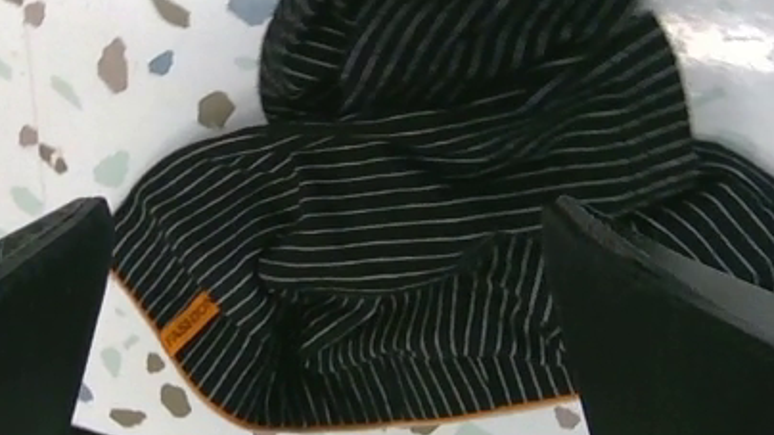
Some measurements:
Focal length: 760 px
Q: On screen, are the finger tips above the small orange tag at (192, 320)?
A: Yes.
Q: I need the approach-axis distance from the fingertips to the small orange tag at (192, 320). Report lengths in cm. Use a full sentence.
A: For the fingertips to be even with the small orange tag at (192, 320), the arm must advance 3.5 centimeters.
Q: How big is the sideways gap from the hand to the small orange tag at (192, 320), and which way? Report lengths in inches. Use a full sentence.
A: Centering the tool tip on the small orange tag at (192, 320) calls for a sideways translation of 1.9 inches to the left.
